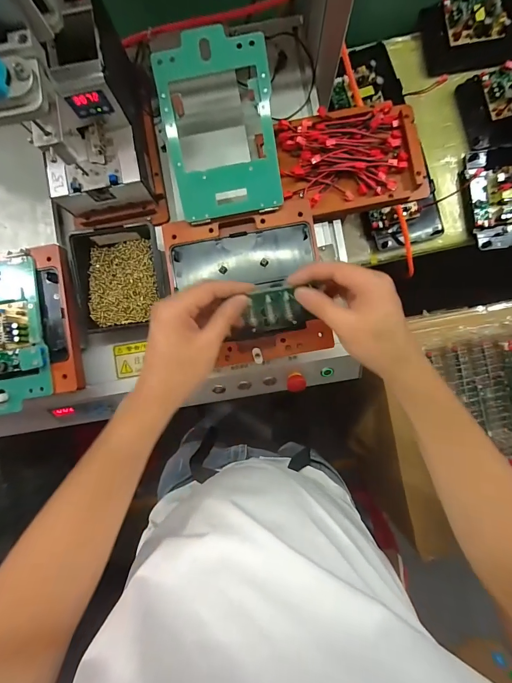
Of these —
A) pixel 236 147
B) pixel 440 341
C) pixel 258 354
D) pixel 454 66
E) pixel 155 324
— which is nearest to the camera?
pixel 155 324

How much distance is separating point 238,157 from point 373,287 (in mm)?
310

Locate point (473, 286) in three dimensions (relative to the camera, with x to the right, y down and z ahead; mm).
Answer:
(539, -136, 815)

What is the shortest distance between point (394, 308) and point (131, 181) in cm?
35.7

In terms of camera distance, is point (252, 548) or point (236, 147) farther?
point (236, 147)

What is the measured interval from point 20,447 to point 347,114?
34.61 inches

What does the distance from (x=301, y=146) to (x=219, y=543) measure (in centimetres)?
51.0

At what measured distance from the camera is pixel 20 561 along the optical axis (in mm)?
287

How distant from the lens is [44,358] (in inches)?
16.85

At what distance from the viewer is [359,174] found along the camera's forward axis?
0.471m

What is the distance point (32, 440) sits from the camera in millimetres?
718

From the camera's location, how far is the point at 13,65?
25.5cm

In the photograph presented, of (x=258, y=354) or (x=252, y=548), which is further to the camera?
(x=258, y=354)

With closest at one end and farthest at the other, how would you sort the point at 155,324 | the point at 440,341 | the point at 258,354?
the point at 155,324
the point at 258,354
the point at 440,341

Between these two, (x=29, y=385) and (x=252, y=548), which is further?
(x=29, y=385)

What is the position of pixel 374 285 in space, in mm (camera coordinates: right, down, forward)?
(106, -50, 295)

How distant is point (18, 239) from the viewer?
1.605 ft

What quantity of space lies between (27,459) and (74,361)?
467 millimetres

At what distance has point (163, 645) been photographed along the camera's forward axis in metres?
0.230

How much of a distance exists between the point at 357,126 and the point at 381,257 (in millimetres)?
240

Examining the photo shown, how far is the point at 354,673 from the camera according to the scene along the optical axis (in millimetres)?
207

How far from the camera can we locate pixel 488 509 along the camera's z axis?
30.7 cm

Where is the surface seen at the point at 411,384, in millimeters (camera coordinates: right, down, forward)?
(151, 41, 319)
